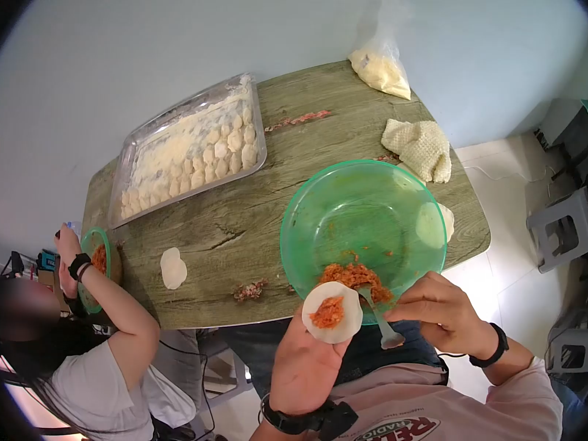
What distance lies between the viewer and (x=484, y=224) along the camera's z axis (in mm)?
318

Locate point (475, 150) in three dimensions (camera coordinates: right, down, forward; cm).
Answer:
(117.4, -44.4, 106.1)

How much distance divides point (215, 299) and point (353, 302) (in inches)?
10.72

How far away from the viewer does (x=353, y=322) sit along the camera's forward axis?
22.3 cm

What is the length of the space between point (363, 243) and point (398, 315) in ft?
0.57

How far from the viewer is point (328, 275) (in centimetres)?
34.3

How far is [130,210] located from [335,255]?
510 mm

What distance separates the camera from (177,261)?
430mm

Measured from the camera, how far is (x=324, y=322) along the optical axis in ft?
0.75

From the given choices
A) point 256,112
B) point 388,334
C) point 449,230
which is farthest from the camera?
point 256,112

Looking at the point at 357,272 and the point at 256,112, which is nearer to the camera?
the point at 357,272

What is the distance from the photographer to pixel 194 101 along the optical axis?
1.776 ft

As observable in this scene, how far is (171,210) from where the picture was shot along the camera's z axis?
0.48 meters

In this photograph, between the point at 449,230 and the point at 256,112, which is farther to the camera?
the point at 256,112

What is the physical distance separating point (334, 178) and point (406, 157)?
0.460 feet

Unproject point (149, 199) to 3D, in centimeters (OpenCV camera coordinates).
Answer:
(-36.4, -4.8, 48.0)

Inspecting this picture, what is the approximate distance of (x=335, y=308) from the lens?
232mm

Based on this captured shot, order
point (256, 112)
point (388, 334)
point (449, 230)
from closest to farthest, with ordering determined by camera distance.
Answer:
point (388, 334) < point (449, 230) < point (256, 112)

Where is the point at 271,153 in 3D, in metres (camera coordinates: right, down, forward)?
(-0.049, -0.139, 0.458)

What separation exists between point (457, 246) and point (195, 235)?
507 mm

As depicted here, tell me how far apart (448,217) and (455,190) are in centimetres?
6.5

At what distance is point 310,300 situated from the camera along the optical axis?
0.24 m
